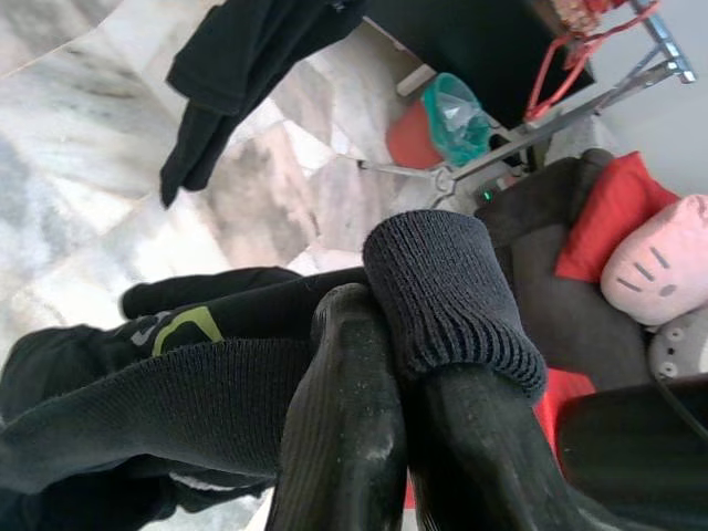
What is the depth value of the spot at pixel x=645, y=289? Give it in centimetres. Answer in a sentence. The spot at pixel x=645, y=289 is at a depth of 118.7 centimetres.
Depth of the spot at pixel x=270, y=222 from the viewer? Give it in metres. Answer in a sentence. From the viewpoint of this photo, the spot at pixel x=270, y=222 is 1.115 metres away.
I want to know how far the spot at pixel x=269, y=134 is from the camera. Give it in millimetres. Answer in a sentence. In camera coordinates, the spot at pixel x=269, y=134 has a depth of 1191 millimetres.
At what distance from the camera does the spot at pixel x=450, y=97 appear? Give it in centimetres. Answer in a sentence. The z-distance from the camera to the spot at pixel x=450, y=97 is 144.5 centimetres.
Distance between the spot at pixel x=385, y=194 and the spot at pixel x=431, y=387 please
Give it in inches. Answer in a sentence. The Euclidean distance from the spot at pixel x=385, y=194 to the spot at pixel x=431, y=387 measures 55.8 inches.
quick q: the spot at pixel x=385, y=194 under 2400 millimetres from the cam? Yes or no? yes
